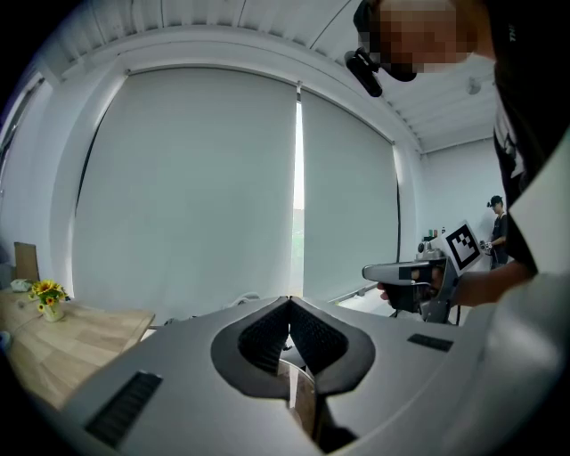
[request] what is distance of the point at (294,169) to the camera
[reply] 38.0 inches
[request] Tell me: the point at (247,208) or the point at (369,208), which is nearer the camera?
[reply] The point at (247,208)
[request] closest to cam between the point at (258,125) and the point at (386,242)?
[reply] The point at (258,125)
